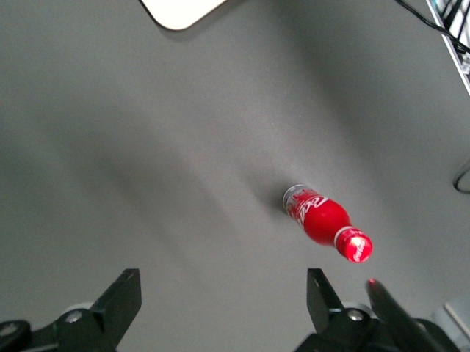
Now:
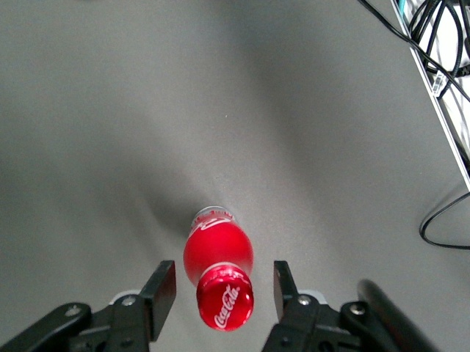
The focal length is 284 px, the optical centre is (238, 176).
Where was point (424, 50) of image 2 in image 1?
[455, 36]
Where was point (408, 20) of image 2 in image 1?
[441, 10]
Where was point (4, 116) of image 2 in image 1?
[145, 140]
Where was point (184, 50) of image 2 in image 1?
[264, 69]
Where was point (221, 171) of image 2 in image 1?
[300, 158]
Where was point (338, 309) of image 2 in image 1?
[393, 247]
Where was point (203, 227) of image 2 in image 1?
[315, 205]
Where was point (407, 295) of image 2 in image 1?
[445, 232]
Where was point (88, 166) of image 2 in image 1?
[207, 168]
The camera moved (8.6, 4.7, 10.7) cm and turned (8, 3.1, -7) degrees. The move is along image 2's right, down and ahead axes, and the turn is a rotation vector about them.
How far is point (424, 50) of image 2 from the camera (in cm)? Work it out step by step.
Match in image 1: (455, 36)
Lens distortion: small
With the camera's turn undone = (455, 36) rotated by (-8, -3.1, 7) degrees = (434, 110)
Parallax in y = 110 − 50 = 60 px
Pixels from centre = 110 − 176 = -66 px
Depth = (focal length × move down − pixels from centre × move ahead) / parallax = (284 × 4.7 − (-66) × 10.7) / 60 = (1334.8 − (-706.2)) / 60 = 2041 / 60 = 34.0 cm
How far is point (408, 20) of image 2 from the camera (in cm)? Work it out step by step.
Match in image 1: (441, 10)
Lens distortion: small
With the camera's turn undone = (441, 10) rotated by (-8, -3.1, 7) degrees = (422, 86)
Parallax in y = 86 − 20 = 66 px
Pixels from centre = 86 − 176 = -90 px
Depth = (focal length × move down − pixels from centre × move ahead) / parallax = (284 × 4.7 − (-90) × 10.7) / 66 = (1334.8 − (-963)) / 66 = 2297.8 / 66 = 34.8 cm
